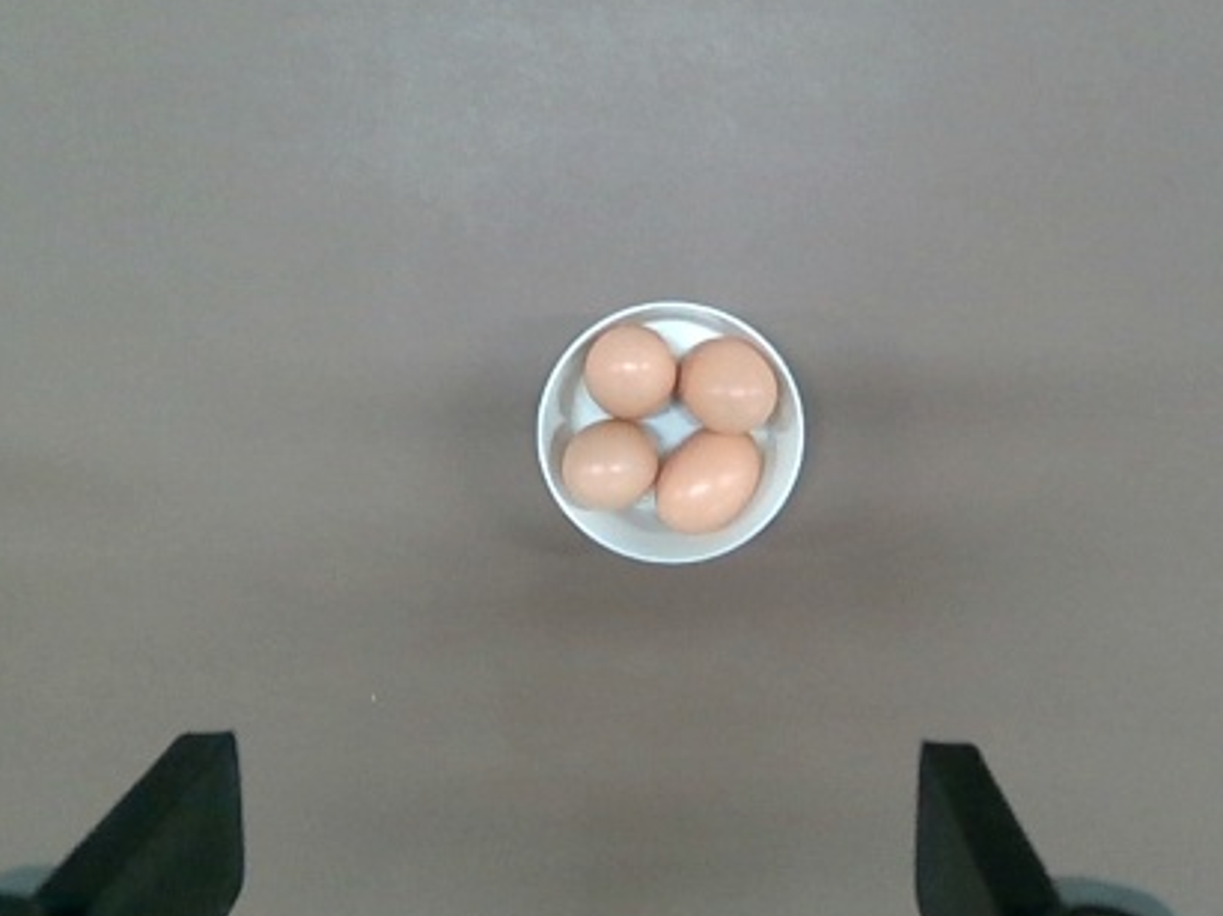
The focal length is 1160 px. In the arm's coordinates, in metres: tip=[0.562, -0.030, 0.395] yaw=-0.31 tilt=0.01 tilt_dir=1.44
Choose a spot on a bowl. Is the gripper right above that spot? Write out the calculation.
Bowl: pixel (671, 435)
Spot straight below the gripper: (634, 399)
Gap right in the picture ≈ 0.016 m
Gap up in the picture ≈ -0.022 m
Picture right, in the arm's axes = (cos(yaw), sin(yaw)) = (cos(-0.31), sin(-0.31)) = (0.952, -0.305)
Picture up, in the arm's axes = (-sin(yaw), cos(yaw)) = (0.305, 0.952)
Move = gap right * picture right + gap up * picture up = 0.016 * (0.952, -0.305) + (-0.022) * (0.305, 0.952) = (0.009, -0.026) m
Target = tip + move = (0.562, -0.030) + (0.009, -0.026) = (0.571, -0.056) m
Distance to move = sqrt(0.009^2 + (-0.026)^2) = 0.028 m
Lined up (within 0.02 m)? 0.028 >= 0.02, so no
